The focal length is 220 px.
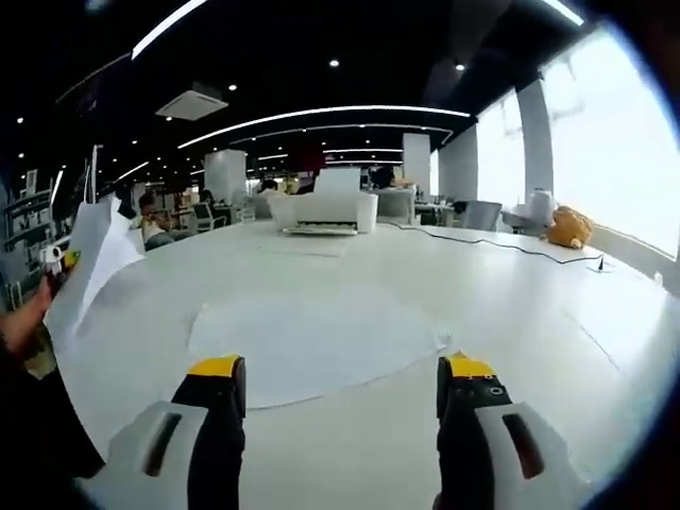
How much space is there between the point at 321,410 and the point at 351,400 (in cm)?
2.6

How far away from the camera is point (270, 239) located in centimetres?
74.8

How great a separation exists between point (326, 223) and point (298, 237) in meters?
0.155

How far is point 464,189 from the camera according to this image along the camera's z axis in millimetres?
4245

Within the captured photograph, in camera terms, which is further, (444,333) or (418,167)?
(418,167)

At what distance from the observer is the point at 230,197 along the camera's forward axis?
5.163m

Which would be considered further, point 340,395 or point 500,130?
point 500,130

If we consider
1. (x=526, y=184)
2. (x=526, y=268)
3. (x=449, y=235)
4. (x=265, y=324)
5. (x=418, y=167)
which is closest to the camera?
(x=265, y=324)

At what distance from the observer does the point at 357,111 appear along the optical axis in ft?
12.791

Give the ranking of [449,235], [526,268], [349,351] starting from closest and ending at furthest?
[349,351], [526,268], [449,235]

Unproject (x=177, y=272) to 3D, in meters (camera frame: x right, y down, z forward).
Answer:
(-0.387, 0.033, 0.432)

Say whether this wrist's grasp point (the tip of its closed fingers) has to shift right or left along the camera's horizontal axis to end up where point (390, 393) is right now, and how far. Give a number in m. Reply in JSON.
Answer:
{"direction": "right", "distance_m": 0.030}

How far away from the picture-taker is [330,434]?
121 millimetres

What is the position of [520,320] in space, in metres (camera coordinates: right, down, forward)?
(0.253, 0.087, 0.232)

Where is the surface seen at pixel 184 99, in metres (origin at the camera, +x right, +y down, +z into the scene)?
(-2.135, -2.185, 1.900)

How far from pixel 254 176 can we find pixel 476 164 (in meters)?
5.408

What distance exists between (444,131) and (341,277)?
5.611 m

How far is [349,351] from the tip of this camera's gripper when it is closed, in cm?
9.6

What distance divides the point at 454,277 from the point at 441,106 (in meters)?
4.419

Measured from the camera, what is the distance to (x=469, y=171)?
154.66 inches

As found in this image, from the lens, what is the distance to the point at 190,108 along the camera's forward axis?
2244 mm

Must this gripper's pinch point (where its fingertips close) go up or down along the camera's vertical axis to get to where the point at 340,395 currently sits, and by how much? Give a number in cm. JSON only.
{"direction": "down", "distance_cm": 5.6}

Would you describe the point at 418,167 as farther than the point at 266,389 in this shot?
Yes

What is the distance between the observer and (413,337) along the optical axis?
232mm

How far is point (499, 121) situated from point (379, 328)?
4.007 metres

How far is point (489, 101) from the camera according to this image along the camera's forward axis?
244.3 centimetres

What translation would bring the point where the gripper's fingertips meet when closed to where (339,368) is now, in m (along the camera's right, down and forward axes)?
(-0.012, 0.046, 0.062)
